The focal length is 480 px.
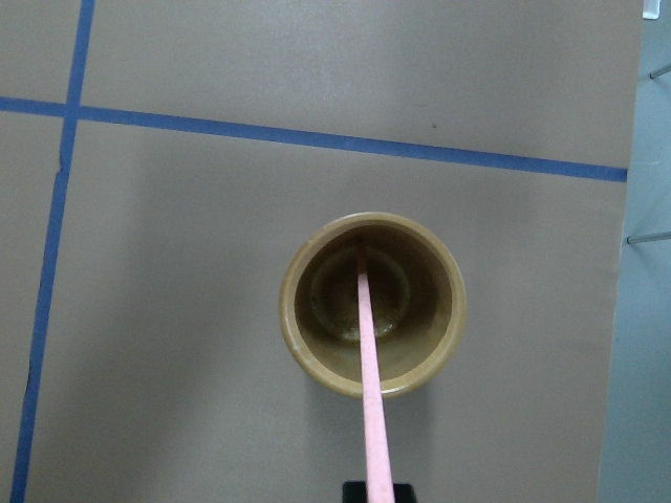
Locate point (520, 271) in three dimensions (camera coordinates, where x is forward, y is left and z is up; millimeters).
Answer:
(344, -130, -16)

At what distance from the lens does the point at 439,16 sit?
35.1 cm

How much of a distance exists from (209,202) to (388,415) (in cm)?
19.7

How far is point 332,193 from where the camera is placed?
0.347 meters

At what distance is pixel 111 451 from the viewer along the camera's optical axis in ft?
1.116

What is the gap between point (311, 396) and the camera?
341mm

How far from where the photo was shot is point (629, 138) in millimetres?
347

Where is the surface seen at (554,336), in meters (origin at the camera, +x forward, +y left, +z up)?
(0.342, -0.153, -0.061)

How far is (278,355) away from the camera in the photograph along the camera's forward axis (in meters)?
0.342

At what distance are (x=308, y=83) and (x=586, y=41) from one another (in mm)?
203

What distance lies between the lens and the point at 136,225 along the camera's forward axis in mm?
346

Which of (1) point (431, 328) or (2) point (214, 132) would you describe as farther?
(2) point (214, 132)

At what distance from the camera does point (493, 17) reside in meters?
0.351

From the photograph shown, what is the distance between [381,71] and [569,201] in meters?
0.164

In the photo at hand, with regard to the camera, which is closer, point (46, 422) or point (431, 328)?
point (431, 328)

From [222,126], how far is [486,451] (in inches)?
11.68

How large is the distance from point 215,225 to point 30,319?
147 millimetres

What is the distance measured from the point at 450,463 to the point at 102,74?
372 millimetres

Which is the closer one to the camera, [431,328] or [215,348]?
[431,328]

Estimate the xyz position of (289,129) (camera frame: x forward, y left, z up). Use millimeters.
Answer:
(349, 34, 87)

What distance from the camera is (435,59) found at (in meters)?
0.350
